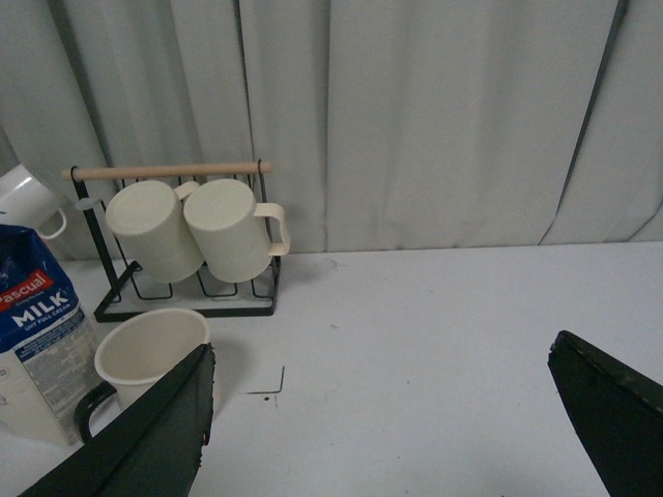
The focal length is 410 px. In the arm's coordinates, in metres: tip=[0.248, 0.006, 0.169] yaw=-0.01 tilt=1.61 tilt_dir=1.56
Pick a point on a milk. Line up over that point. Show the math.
Milk: at (36, 331)
Spot straight below the gripper: below the image
Offset right in the image ≈ -0.246 m
Offset up in the image ≈ 0.178 m
Image right, in the arm's axes = (cos(yaw), sin(yaw)) = (cos(-0.01), sin(-0.01)) = (1.000, -0.010)
Image up, in the arm's axes = (-sin(yaw), cos(yaw)) = (0.010, 1.000)
Move = offset right × image right + offset up × image up = -0.246 × (1.000, -0.010) + 0.178 × (0.010, 1.000) = (-0.244, 0.180) m
Goal = tip + move = (0.248, 0.006) + (-0.244, 0.180) = (0.004, 0.186) m
Distance to move = √((-0.244)² + 0.180²) = 0.303 m
Already lined up (within 0.02 m)? 0.303 ≥ 0.02, so no
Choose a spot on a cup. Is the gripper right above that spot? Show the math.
Cup: at (146, 353)
Spot straight below the gripper: below the image
Offset right in the image ≈ -0.196 m
Offset up in the image ≈ 0.230 m
Image right, in the arm's axes = (cos(yaw), sin(yaw)) = (cos(-0.01), sin(-0.01)) = (1.000, -0.010)
Image up, in the arm's axes = (-sin(yaw), cos(yaw)) = (0.010, 1.000)
Move = offset right × image right + offset up × image up = -0.196 × (1.000, -0.010) + 0.230 × (0.010, 1.000) = (-0.194, 0.232) m
Goal = tip + move = (0.248, 0.006) + (-0.194, 0.232) = (0.054, 0.238) m
Distance to move = √((-0.194)² + 0.232²) = 0.302 m
Lined up (within 0.02 m)? 0.302 ≥ 0.02, so no
